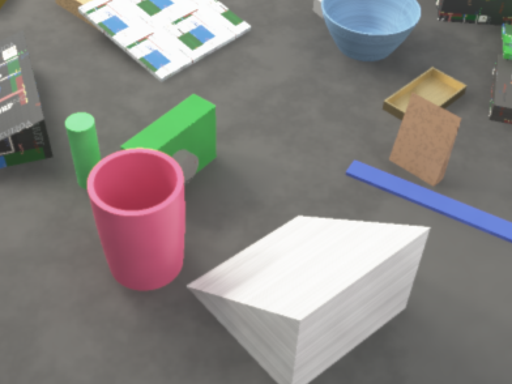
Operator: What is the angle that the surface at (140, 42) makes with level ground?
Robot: 11 deg.
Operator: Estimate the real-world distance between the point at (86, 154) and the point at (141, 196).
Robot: 8.0 centimetres.
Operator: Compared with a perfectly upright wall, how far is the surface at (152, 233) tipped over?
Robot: 1 deg.
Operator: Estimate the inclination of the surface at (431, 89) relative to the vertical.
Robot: 90 deg.
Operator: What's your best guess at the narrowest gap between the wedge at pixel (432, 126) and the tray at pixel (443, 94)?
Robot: 4.3 centimetres.
